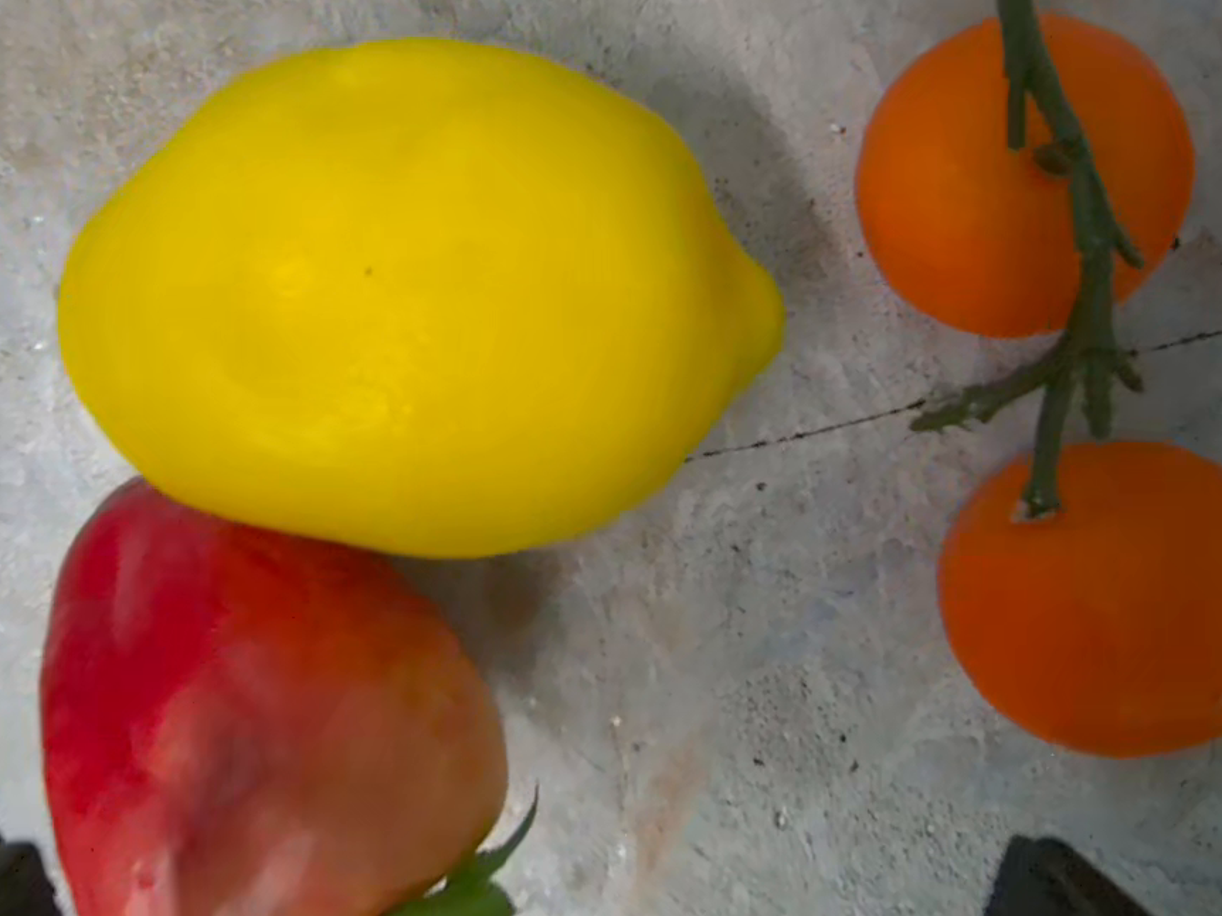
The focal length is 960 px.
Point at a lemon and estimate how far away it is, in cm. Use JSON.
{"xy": [421, 312], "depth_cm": 9.8}
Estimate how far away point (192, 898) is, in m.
0.110
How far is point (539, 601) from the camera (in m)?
0.159
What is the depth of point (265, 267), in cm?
9.8
